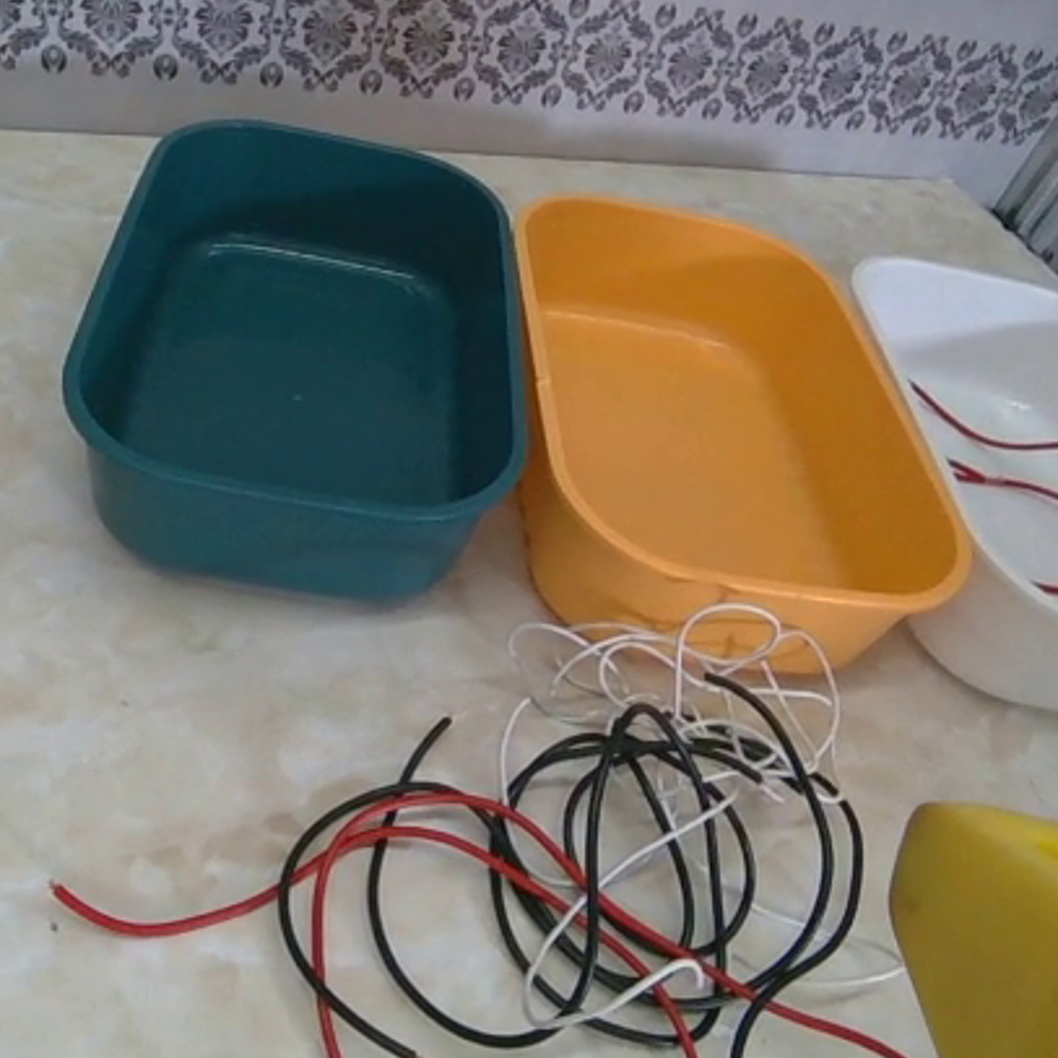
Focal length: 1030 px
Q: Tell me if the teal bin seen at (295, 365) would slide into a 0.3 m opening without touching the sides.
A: yes
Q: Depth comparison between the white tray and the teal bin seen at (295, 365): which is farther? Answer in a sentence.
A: Of the pair the white tray and the teal bin seen at (295, 365), the one farther out is the white tray.
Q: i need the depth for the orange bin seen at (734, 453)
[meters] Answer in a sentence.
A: Seen from the camera, the orange bin seen at (734, 453) lies at a depth of 0.484 m.
